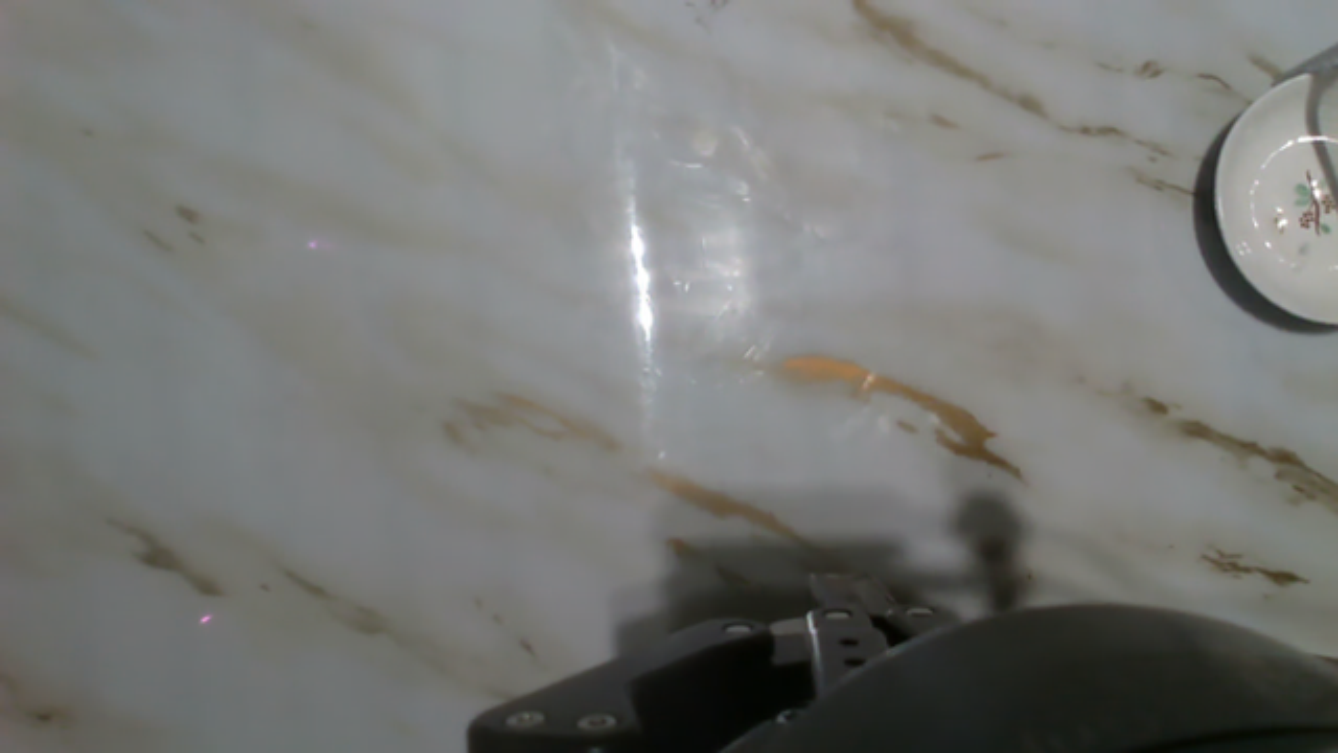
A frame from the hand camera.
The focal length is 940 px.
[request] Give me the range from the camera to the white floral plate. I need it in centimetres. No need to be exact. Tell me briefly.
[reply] Roughly 39 centimetres from the viewpoint.
